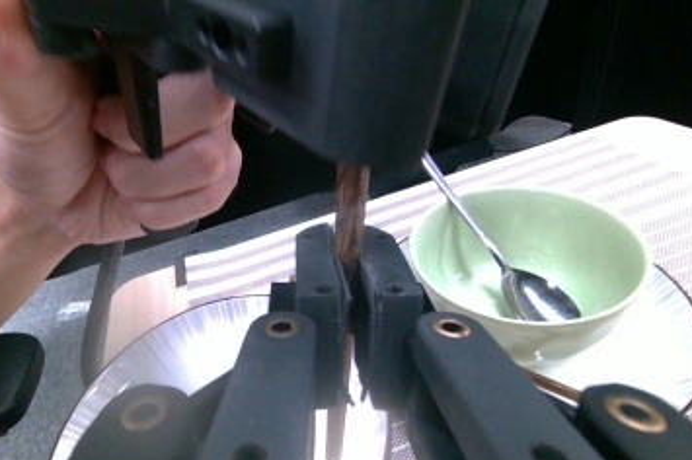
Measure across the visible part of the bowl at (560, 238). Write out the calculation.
Physical size ≈ 12.2 cm
Edges: (439, 203), (616, 321)
Size in pixels = √((616 - 439)² + (321 - 203)²) = 213 px
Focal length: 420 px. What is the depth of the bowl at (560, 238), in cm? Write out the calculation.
Distance = focal length · physical size / size in pixels = 420 · 12.2 / 213 = 24.1 cm
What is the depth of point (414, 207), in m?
0.412
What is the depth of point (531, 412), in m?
0.053
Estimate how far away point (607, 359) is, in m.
0.248
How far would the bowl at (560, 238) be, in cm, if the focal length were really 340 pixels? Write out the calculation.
Distance = focal length · physical size / size in pixels = 340 · 12.2 / 213 = 19.5 cm
